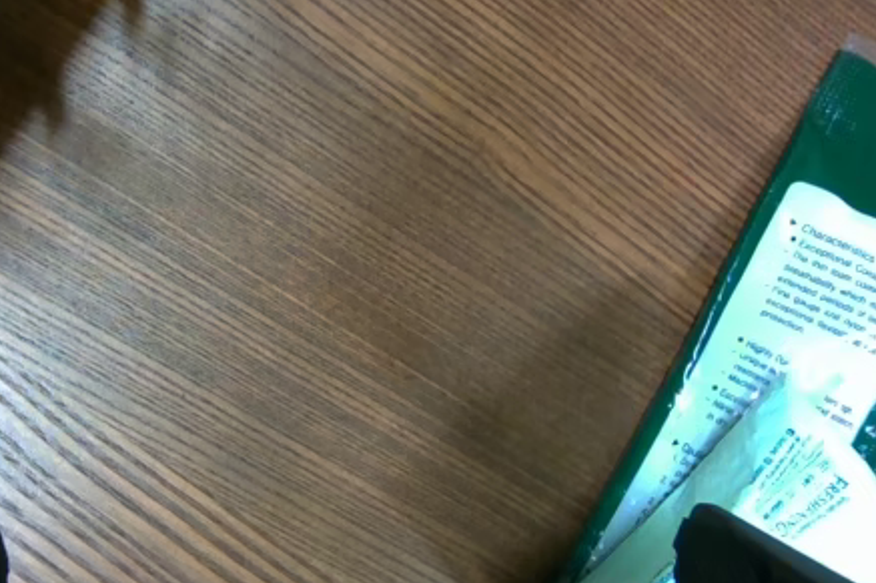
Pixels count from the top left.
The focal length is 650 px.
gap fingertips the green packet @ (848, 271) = 16.6 cm.
